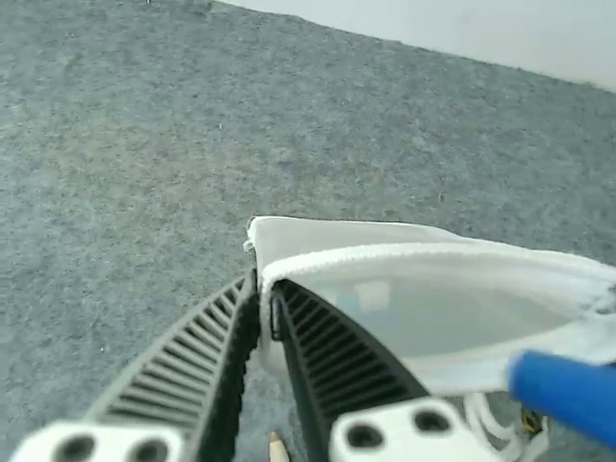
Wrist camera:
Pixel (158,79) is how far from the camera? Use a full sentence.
Pixel (158,79) appears at a camera distance of 38.4 cm.
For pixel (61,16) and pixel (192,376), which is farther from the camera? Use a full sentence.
Of pixel (61,16) and pixel (192,376), the more distant from the viewpoint is pixel (61,16).
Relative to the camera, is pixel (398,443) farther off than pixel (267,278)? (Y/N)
N
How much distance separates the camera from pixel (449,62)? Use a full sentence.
The distance between the lens and pixel (449,62) is 43.2 cm.
